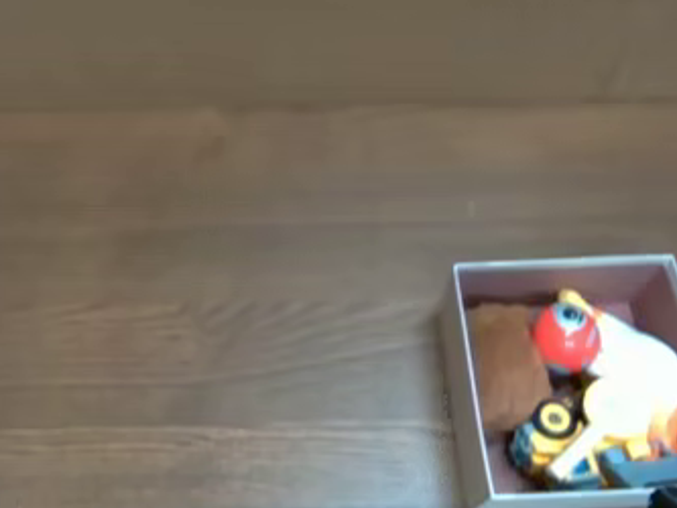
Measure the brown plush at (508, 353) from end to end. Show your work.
Physical size: about 9.7 cm
Edges: (502, 306), (519, 423)
Size in the image = sqrt((519 - 502)^2 + (423 - 306)^2) = 118 px
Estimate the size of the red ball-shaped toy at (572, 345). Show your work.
Physical size: about 5.6 cm
Edges: (541, 314), (590, 363)
Size in the image = sqrt((590 - 541)^2 + (363 - 314)^2) = 69 px
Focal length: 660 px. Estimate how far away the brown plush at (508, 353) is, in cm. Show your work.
Distance from the camera = focal length * physical size / size in the image = 660 * 9.7 / 118 = 54.3 cm
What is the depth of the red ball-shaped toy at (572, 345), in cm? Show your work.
Distance from the camera = focal length * physical size / size in the image = 660 * 5.6 / 69 = 53.6 cm
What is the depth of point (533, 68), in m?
0.719
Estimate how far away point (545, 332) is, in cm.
54.0
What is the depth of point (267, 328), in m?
0.628
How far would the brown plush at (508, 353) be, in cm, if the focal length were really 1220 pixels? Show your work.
Distance from the camera = focal length * physical size / size in the image = 1220 * 9.7 / 118 = 100.3 cm
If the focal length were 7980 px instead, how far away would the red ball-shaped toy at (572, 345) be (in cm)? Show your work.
Distance from the camera = focal length * physical size / size in the image = 7980 * 5.6 / 69 = 647.7 cm
